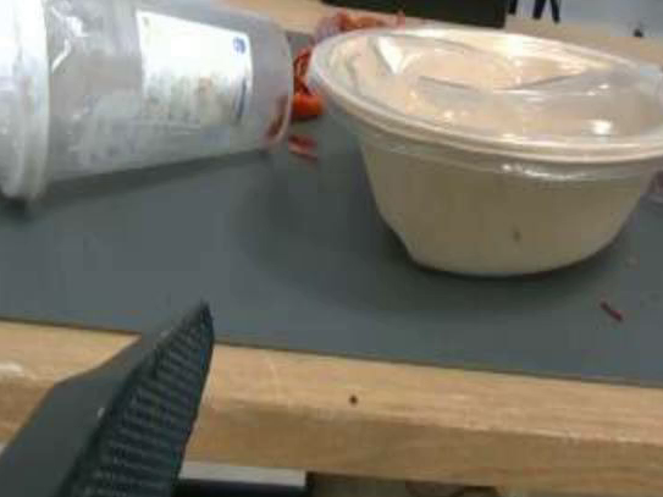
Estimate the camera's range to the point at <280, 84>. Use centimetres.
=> 33.6 centimetres
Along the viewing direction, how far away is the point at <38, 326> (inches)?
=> 9.5 inches
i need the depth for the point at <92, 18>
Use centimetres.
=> 27.6 centimetres
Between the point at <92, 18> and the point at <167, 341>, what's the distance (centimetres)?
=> 21.1 centimetres
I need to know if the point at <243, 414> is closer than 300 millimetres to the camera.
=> Yes
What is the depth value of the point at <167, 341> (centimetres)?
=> 10.1 centimetres
